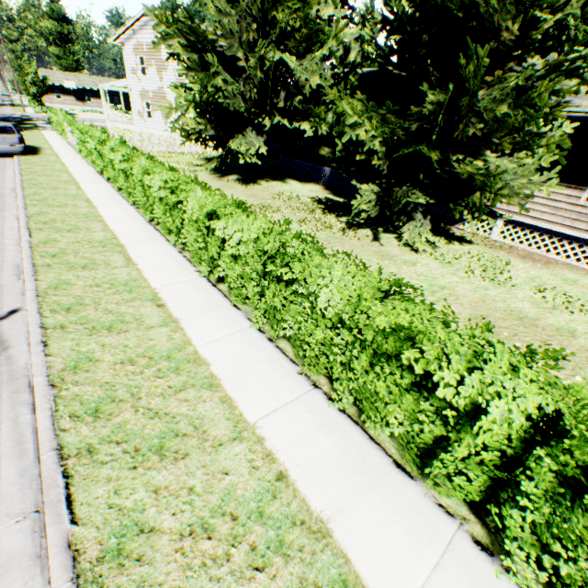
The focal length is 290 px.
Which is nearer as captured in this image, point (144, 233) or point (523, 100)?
point (523, 100)

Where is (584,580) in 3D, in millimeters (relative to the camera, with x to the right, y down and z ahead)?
(2223, 2188, 2248)

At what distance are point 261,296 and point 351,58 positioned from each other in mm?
14326

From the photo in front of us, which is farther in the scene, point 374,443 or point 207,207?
point 207,207

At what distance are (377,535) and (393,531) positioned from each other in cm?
18

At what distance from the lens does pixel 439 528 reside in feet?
9.89

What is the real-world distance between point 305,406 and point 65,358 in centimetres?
368

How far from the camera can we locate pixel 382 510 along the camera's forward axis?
3107 millimetres

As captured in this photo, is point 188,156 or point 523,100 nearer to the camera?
point 523,100

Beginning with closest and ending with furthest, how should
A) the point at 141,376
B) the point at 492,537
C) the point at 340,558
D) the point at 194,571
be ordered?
the point at 194,571 < the point at 340,558 < the point at 492,537 < the point at 141,376

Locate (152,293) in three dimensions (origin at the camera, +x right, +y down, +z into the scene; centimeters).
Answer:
(-298, -1, 618)

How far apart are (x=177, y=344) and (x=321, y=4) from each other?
16.0 meters

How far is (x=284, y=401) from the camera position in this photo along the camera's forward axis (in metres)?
4.18

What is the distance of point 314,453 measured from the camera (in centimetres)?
357

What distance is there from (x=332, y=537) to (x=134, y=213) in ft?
35.9

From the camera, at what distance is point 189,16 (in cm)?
1238

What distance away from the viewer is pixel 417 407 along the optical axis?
327cm

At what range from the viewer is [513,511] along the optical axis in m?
2.54

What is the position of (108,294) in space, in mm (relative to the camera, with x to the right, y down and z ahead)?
(-3778, 9, 6000)

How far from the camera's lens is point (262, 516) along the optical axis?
2.95m

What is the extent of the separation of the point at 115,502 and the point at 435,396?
3409 mm

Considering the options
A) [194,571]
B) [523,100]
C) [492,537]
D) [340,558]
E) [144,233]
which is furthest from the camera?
[144,233]

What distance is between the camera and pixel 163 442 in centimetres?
350
